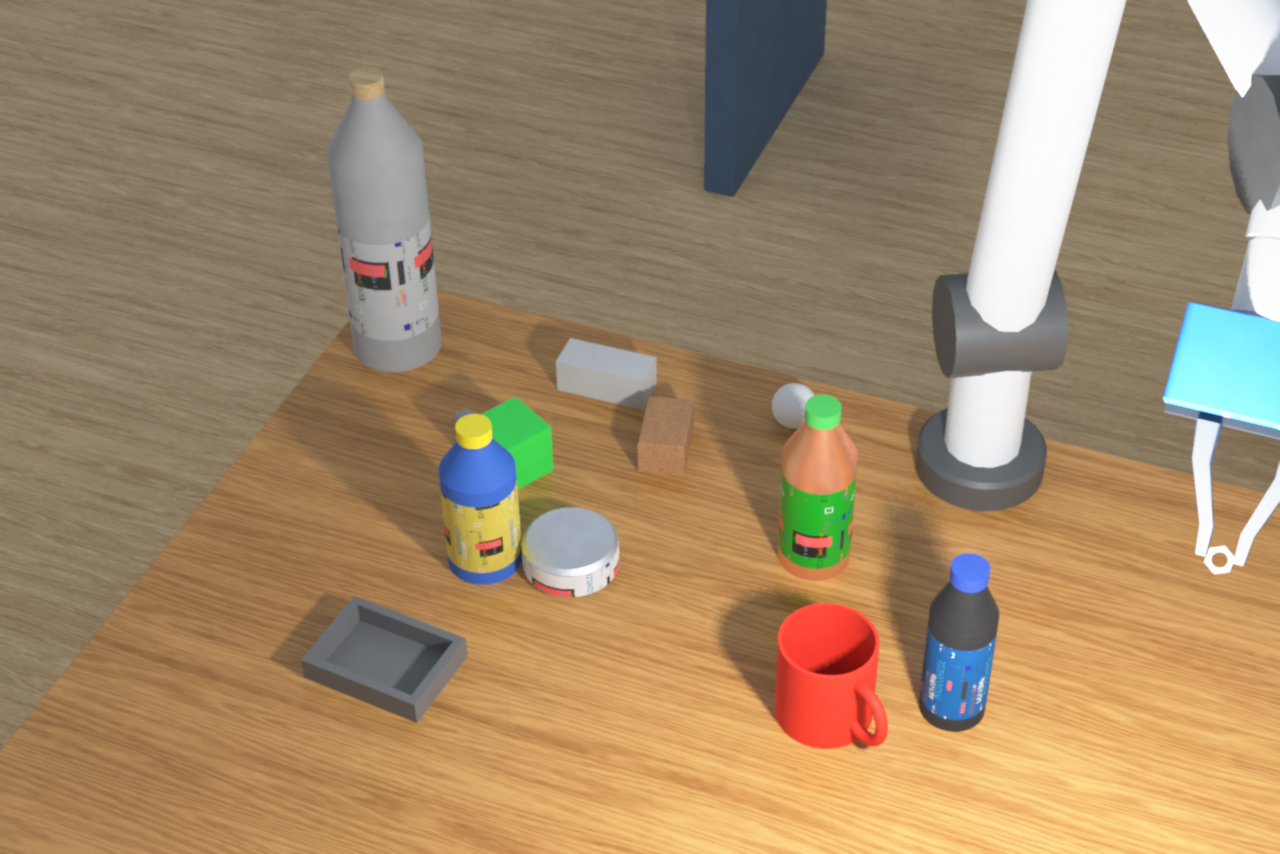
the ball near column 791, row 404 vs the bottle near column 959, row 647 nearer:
bottle
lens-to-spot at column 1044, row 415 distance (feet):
9.8
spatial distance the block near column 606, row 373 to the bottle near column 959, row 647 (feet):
1.7
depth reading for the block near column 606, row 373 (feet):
6.4
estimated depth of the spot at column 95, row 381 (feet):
10.0
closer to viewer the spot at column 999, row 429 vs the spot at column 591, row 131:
spot at column 999, row 429
